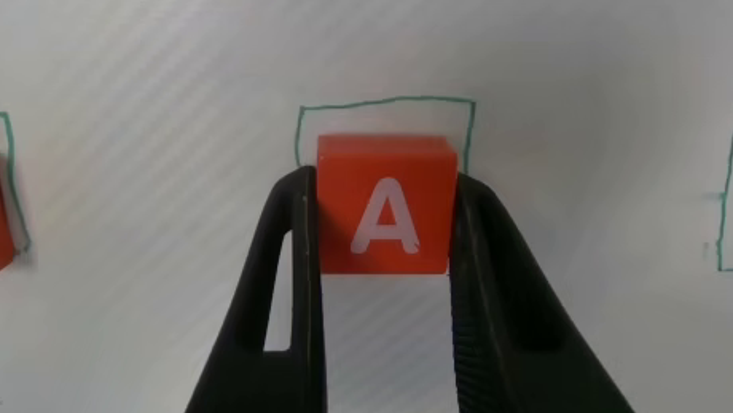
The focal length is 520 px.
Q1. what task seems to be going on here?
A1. the gripper seems to be picking up or placing a lettered block at an outlined spot.

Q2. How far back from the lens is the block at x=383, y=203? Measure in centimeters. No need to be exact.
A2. 11

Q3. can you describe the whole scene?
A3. a black gripper holds a red block marked with a pale letter a, right by a hand-drawn green outline on a white surface. parts of other green outlines show at the left and right edges, and a bit of another red-orange object peeks in on the left.

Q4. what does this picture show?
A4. a black two-fingered gripper is holding a red block with a white letter a on it over a white surface with green outlines drawn on it.

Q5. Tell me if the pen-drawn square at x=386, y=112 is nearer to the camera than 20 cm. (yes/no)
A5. yes

